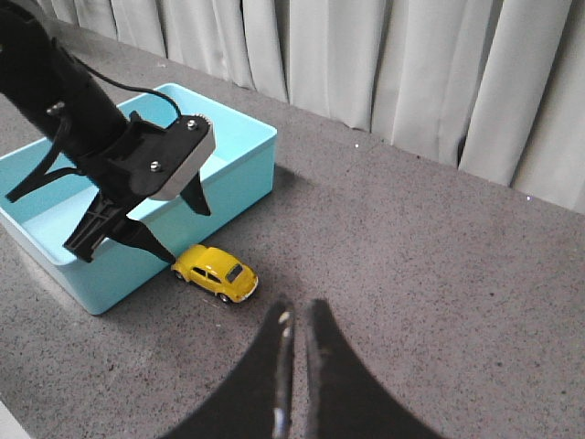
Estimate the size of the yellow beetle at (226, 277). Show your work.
Real span ≈ 10.0 cm
Edges: (182, 254), (253, 291)
Apparent span = sqrt((253 - 182)^2 + (291 - 254)^2) = 80 px
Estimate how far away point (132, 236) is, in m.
0.380
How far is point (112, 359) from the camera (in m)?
0.468
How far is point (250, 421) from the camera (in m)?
0.066
